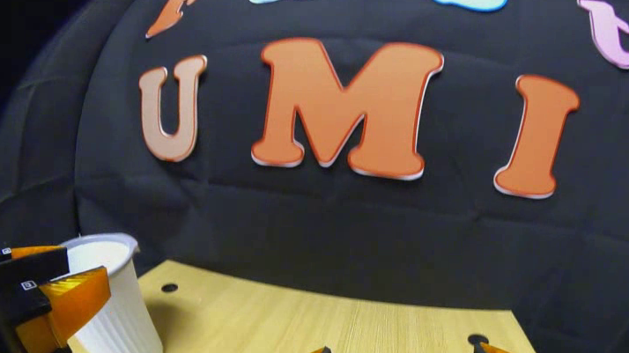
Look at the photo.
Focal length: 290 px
How far away does the spot at [242, 267] sit from the point where this was shot? Use cm. Reply in plain English. -> From the lens, the spot at [242, 267] is about 64.9 cm away.
Where along the depth axis is the spot at [379, 176], counting from the camera? Use cm. Reply in plain English. -> Relative to the camera, the spot at [379, 176] sits at a depth of 51.4 cm.
depth of the spot at [603, 283]
Use cm. Reply in plain English. -> The spot at [603, 283] sits 36.2 cm from the camera.
How far is it from the spot at [242, 267] over to the spot at [429, 239]? Use cm. Reply in plain English. -> Between the spot at [242, 267] and the spot at [429, 239], the distance is 44.6 cm.
Tell me the distance between the camera and the spot at [347, 314]. Use cm. Reply in plain English. -> The spot at [347, 314] is at a depth of 59.8 cm.
I'd like the distance from the camera to the spot at [429, 239]. Use cm. Reply in plain English. -> In this image, the depth of the spot at [429, 239] is roughly 50.8 cm.
what depth is the spot at [423, 291] at
Use cm. Reply in plain English. -> The distance from the camera to the spot at [423, 291] is 54.3 cm.
How far from the camera would you say the spot at [261, 127] is? Use cm. Reply in plain English. -> The spot at [261, 127] has a depth from the camera of 56.4 cm.
